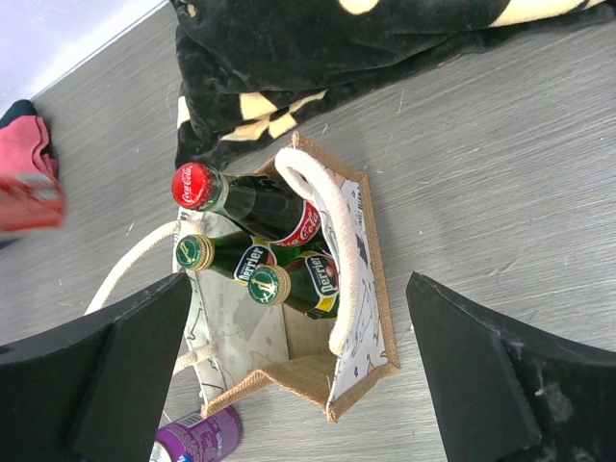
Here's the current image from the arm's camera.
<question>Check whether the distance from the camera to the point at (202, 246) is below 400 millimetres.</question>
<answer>yep</answer>
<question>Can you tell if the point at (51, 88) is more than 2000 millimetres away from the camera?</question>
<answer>nope</answer>
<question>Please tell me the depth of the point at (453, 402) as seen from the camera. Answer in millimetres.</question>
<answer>103</answer>
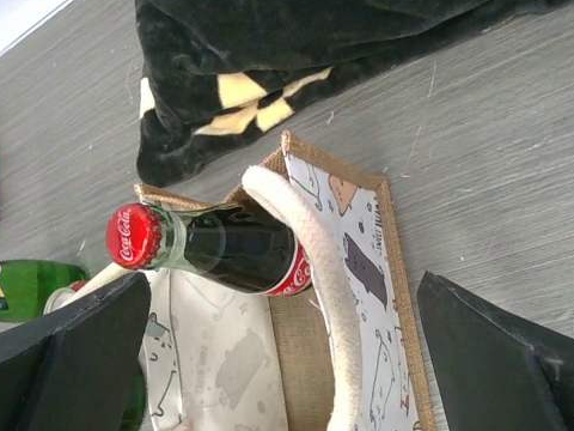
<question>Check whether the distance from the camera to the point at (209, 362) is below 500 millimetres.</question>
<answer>yep</answer>
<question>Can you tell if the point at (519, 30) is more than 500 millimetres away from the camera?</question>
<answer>nope</answer>
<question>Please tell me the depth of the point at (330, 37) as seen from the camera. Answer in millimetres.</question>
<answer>359</answer>
